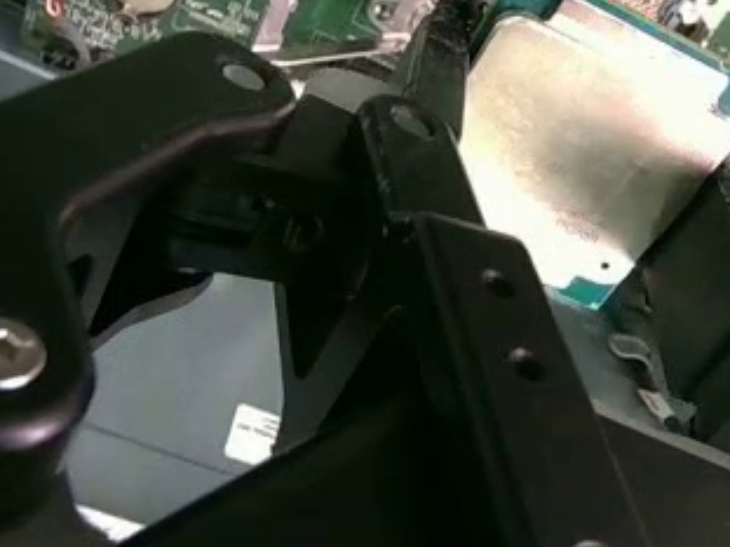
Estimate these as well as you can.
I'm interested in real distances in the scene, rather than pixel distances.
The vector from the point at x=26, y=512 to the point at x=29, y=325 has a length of 13 millimetres.
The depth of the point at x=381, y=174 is 102 millimetres.
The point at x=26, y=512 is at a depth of 68 millimetres.
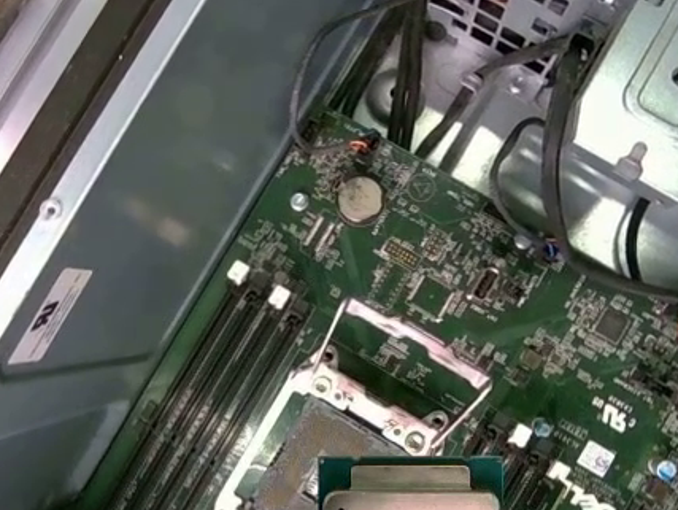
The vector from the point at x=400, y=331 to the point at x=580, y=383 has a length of 81 millimetres.
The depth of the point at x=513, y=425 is 252 millimetres.
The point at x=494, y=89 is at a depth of 296 millimetres.
